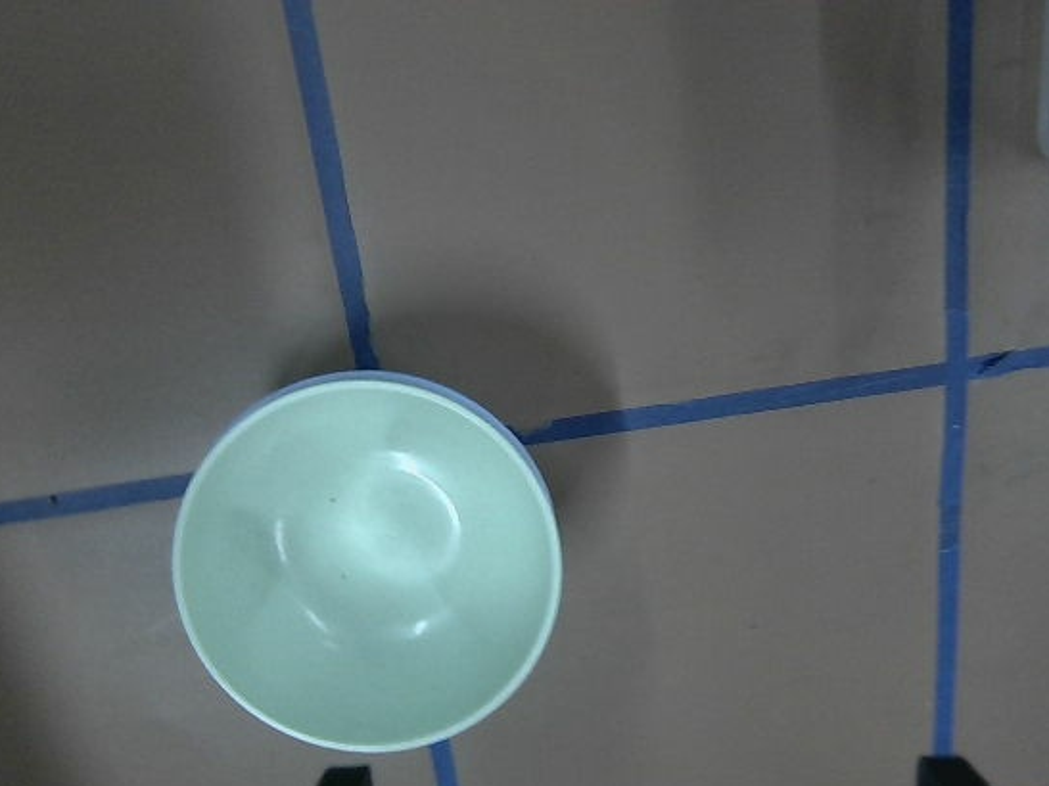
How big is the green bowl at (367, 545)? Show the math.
Physical span ≈ 13.5 cm
Opposite edges: (173, 561), (560, 561)
Span in the image = 560 - 173 = 387 px
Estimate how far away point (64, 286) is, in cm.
34.2
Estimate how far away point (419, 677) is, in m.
0.352
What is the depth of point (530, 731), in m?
0.426
